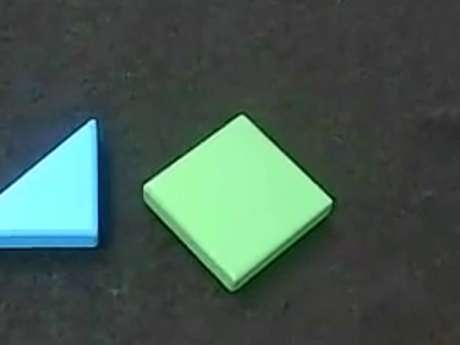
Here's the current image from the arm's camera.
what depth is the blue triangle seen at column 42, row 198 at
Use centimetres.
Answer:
19.5 cm
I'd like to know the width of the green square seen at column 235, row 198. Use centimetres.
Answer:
3.5 cm
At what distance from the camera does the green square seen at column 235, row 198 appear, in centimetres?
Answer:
19.9 cm
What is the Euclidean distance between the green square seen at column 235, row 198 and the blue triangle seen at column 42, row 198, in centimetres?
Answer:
4.7 cm
